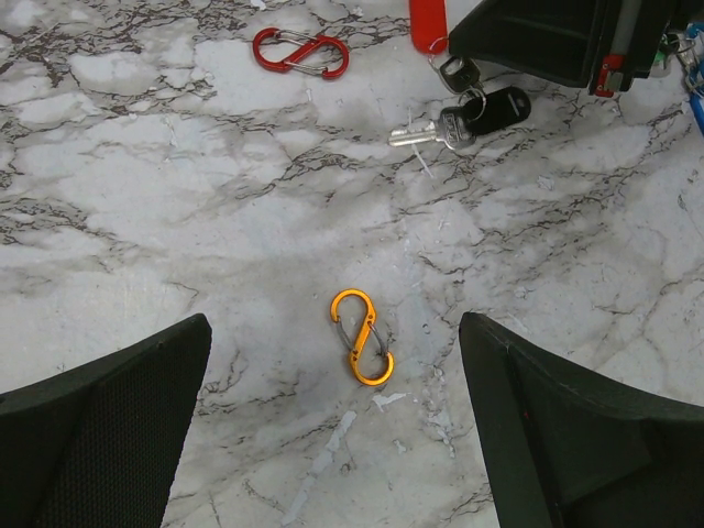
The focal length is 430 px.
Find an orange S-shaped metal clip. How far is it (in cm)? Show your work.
Pixel: (367, 327)
Endpoints: (344, 290), (380, 383)
Apparent span = √((380 − 344)² + (383 − 290)²) = 100 px
Physical span ≈ 5.1 cm
Depth = focal length × physical span ÷ apparent span = 430 × 5.1 ÷ 100 = 21.9 cm
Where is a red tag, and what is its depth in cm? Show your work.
Pixel: (429, 19)
Endpoints: (410, 27), (446, 26)
Apparent span = √((446 − 410)² + (27 − 26)²) = 36 px
Physical span ≈ 2.1 cm
Depth = focal length × physical span ÷ apparent span = 430 × 2.1 ÷ 36 = 25.1 cm
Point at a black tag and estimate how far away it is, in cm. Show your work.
Pixel: (507, 109)
Endpoints: (491, 93), (502, 128)
Apparent span = √((502 − 491)² + (128 − 93)²) = 37 px
Physical span ≈ 2.1 cm
Depth = focal length × physical span ÷ apparent span = 430 × 2.1 ÷ 37 = 24.4 cm
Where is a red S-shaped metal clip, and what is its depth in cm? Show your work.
Pixel: (306, 43)
Endpoints: (253, 46), (348, 60)
Apparent span = √((348 − 253)² + (60 − 46)²) = 96 px
Physical span ≈ 5.0 cm
Depth = focal length × physical span ÷ apparent span = 430 × 5.0 ÷ 96 = 22.4 cm
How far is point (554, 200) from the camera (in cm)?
25.7
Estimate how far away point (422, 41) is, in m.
0.247
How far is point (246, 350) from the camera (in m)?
0.214
